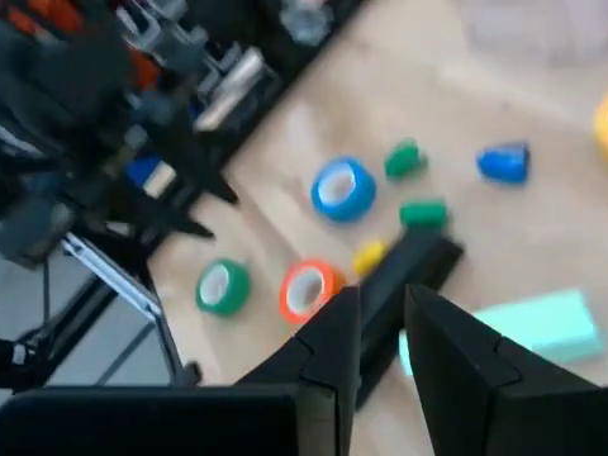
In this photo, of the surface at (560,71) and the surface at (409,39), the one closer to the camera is the surface at (560,71).
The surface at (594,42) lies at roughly 0.32 m from the camera.
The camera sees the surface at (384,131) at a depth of 0.43 m.
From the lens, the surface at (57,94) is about 0.24 m away.
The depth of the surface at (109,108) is 0.26 m.
